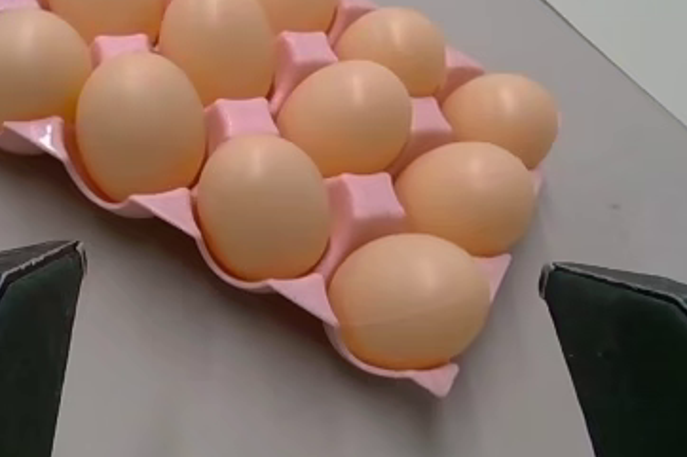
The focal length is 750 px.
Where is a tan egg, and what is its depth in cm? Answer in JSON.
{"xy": [410, 296], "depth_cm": 20.5}
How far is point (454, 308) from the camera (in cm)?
20.6
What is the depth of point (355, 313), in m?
0.208
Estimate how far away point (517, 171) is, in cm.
24.3
